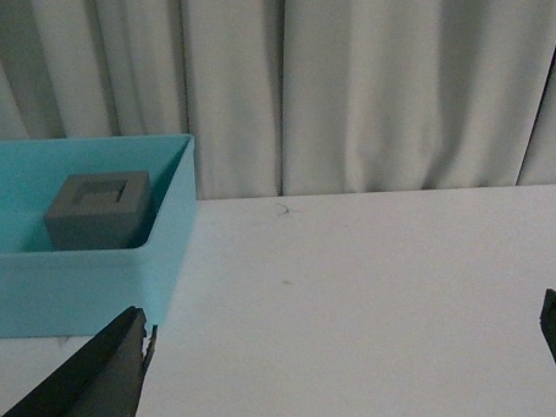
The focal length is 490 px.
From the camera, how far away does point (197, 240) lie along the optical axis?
583mm

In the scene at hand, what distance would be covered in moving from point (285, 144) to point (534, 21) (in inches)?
12.44

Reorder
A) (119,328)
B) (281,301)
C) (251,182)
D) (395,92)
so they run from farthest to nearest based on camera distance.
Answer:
(251,182) → (395,92) → (281,301) → (119,328)

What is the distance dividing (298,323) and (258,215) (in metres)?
0.192

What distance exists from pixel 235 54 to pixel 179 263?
9.55 inches

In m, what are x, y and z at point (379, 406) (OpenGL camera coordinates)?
(0.081, -0.158, -0.387)

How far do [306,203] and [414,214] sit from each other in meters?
0.141

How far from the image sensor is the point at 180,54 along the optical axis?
55.3 centimetres

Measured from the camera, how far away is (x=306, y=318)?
18.57 inches

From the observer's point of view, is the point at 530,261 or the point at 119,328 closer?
the point at 119,328

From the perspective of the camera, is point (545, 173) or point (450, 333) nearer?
point (450, 333)

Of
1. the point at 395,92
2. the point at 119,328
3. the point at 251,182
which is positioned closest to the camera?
the point at 119,328

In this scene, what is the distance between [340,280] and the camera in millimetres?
517

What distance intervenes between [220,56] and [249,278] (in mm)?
250

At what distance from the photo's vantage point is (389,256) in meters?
0.548

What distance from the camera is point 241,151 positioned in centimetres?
62.6

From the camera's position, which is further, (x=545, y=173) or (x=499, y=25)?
(x=545, y=173)

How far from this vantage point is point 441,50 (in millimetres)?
569

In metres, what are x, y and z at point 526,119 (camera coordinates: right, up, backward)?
(0.310, 0.112, -0.599)

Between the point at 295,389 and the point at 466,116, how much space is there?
39.9 cm

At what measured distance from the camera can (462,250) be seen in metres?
0.553

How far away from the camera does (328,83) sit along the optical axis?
0.565 m

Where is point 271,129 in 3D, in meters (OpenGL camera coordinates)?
(-0.008, 0.100, -0.611)
